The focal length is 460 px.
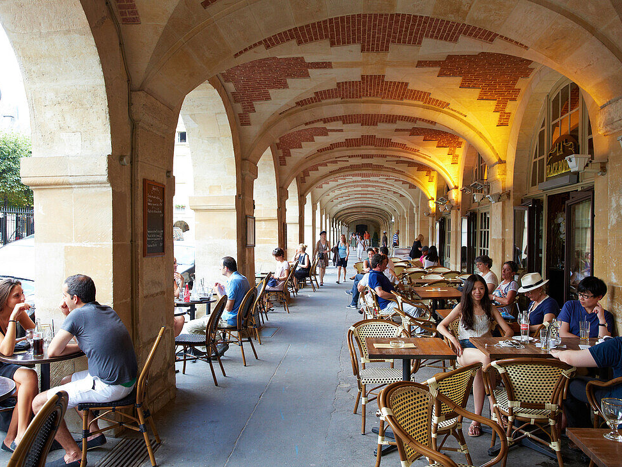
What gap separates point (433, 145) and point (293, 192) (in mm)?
5156

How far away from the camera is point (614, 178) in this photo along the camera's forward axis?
4532 mm

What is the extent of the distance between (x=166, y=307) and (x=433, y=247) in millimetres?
8000

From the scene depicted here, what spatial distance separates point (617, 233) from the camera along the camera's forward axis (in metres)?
4.44

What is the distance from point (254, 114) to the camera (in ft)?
24.7

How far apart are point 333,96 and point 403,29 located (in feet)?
9.31

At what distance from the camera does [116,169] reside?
335 cm

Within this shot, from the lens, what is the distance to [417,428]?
7.49 feet

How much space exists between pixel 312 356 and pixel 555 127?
192 inches

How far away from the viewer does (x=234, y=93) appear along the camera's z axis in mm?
7107

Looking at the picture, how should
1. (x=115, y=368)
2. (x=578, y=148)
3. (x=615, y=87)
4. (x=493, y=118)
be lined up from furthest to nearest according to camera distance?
(x=493, y=118)
(x=578, y=148)
(x=615, y=87)
(x=115, y=368)

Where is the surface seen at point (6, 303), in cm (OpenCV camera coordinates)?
(-210, 48, 314)

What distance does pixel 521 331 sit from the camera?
11.8ft

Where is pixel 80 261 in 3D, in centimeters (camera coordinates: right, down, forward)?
(-169, 21, 335)

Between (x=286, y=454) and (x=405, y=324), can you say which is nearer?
(x=286, y=454)

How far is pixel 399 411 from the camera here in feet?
7.11

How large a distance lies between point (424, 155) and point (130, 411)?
10601 millimetres

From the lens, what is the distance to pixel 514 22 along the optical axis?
424 centimetres

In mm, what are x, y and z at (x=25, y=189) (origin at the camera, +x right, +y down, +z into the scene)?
(-12138, -1863, 19463)

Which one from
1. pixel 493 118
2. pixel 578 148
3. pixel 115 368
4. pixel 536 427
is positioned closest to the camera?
pixel 115 368

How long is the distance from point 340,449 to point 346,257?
12.0 meters

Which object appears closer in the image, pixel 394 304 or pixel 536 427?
pixel 536 427

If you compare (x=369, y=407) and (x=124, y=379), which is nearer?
(x=124, y=379)
